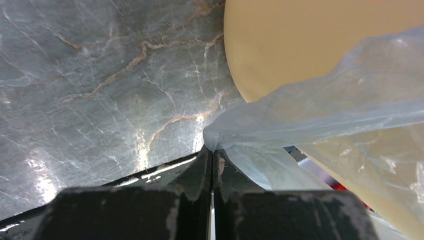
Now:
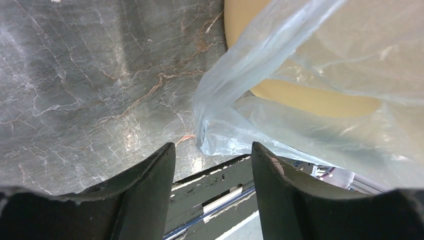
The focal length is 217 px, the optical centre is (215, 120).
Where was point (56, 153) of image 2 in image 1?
[7, 137]
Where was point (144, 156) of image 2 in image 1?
[123, 139]
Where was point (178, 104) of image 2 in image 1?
[167, 81]
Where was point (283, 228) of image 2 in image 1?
on the gripper
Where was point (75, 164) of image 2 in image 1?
[35, 149]
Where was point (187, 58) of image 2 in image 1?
[182, 23]
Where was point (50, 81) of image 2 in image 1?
out of view
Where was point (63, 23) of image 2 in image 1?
out of view
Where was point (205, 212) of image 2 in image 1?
hidden
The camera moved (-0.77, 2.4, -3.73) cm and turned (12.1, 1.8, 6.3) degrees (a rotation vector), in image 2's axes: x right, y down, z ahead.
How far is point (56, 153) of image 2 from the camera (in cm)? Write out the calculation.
Match in image 1: (7, 137)
Lens distortion: small
Corrected for the turn = (7, 137) rotated by (-12.1, -1.8, -6.3) degrees = (-12, 212)
Disparity in x = -12 - 56 = -68 px
Pixels from centre = -12 - 215 = -227 px
Depth = (focal length × move right - pixels from centre × move ahead) / disparity = (217 × (-0.77) - (-227) × (-3.73)) / (-68) = (-167.09 - 846.71) / (-68) = -1013.8 / (-68) = 14.9 cm
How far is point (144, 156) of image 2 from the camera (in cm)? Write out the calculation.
Match in image 1: (123, 139)
Lens distortion: small
Corrected for the turn = (123, 139) rotated by (-12.1, -1.8, -6.3) degrees = (116, 199)
Disparity in y = 199 - 156 = 43 px
Pixels from centre = 199 - 120 = 79 px
Depth = (focal length × move down - pixels from centre × move ahead) / disparity = (217 × 2.4 - 79 × (-3.73)) / 43 = (520.8 - (-294.67)) / 43 = 815.47 / 43 = 19.0 cm
